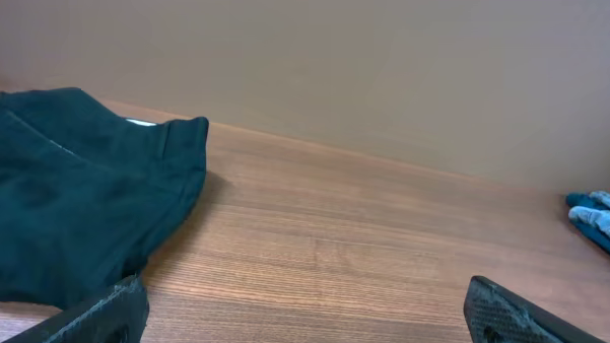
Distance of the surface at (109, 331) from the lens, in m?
0.078 m.

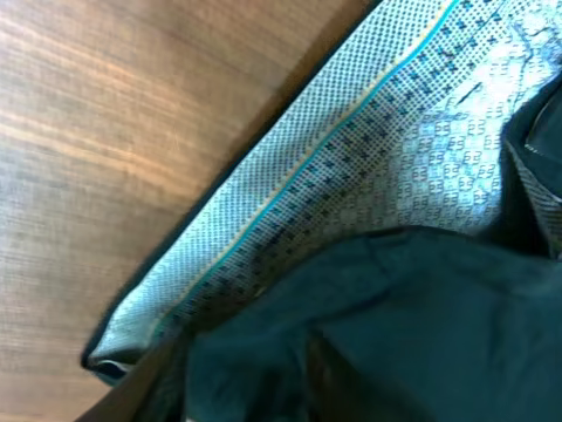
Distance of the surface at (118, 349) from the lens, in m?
0.154 m.

